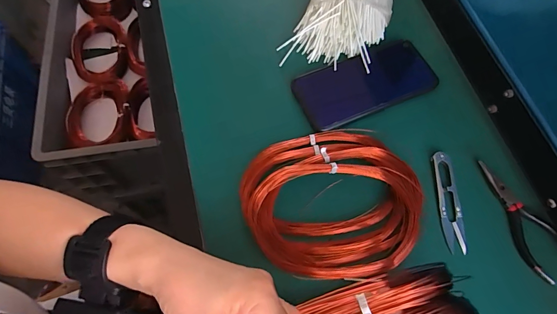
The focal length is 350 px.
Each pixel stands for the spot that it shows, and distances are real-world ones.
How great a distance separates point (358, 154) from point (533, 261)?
19.4 cm

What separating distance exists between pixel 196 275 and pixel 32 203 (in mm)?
158

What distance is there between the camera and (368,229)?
34.2 cm

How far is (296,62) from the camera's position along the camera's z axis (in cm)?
43.3

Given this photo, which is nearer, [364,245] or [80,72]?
[364,245]

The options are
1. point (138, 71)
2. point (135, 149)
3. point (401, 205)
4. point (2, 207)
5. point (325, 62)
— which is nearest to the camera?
point (2, 207)

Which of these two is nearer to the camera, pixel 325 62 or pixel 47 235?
pixel 47 235

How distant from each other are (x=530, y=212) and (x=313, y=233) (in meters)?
0.221

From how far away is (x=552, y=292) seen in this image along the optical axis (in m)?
0.321

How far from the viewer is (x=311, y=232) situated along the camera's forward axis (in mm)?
340

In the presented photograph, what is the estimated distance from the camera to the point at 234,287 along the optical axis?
9.21 inches

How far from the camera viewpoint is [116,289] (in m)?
0.269

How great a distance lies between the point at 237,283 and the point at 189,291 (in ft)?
0.104

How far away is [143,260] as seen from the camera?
245 millimetres

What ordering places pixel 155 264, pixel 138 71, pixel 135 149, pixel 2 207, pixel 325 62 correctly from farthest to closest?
pixel 138 71, pixel 135 149, pixel 325 62, pixel 2 207, pixel 155 264

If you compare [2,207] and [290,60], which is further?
[290,60]

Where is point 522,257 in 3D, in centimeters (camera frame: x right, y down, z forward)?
(23.6, 9.7, 33.5)

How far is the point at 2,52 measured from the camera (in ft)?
3.604

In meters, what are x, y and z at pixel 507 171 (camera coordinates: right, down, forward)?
(0.246, 0.016, 0.372)

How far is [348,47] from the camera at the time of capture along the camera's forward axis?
1.412 feet

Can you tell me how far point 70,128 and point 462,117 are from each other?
739mm

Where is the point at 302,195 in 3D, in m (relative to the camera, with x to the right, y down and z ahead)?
(0.025, 0.039, 0.355)

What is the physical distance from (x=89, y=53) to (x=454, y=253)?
0.868m
